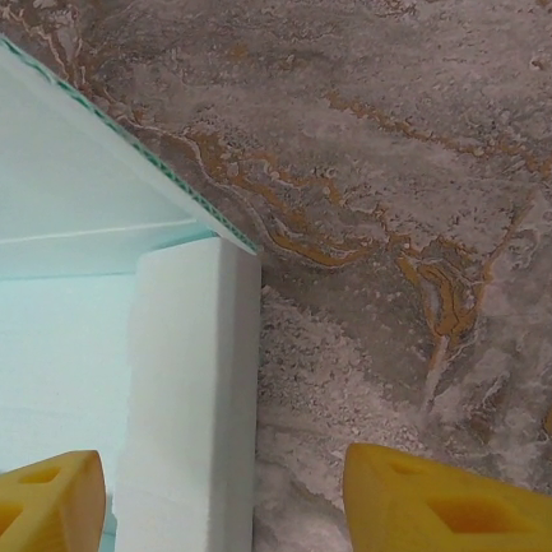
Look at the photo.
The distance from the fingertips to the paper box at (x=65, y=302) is 13.7 cm.
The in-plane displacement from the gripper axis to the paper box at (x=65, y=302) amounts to 6.5 cm left and 2.5 cm down.
